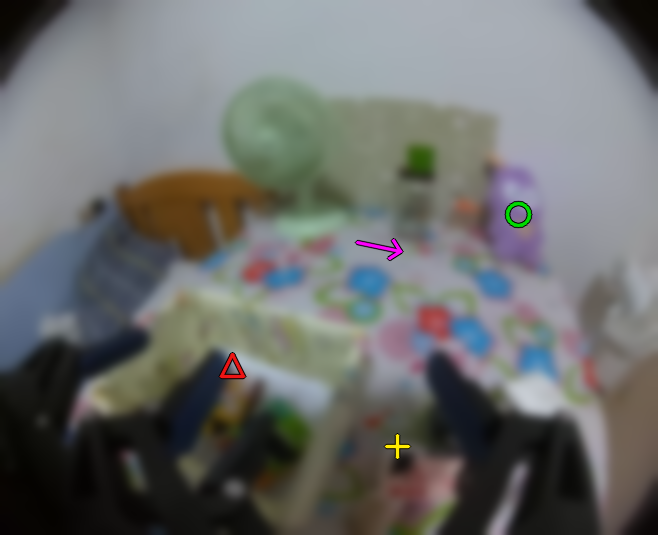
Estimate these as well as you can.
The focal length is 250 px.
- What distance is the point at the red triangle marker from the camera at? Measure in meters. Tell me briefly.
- Around 0.265 meters.
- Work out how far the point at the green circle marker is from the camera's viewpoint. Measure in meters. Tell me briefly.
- Around 0.381 meters.
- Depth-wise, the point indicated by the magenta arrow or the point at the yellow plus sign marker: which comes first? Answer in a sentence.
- It looks like the point at the yellow plus sign marker is nearer.
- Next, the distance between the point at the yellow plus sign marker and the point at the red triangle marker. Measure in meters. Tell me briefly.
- roughly 0.195 meters
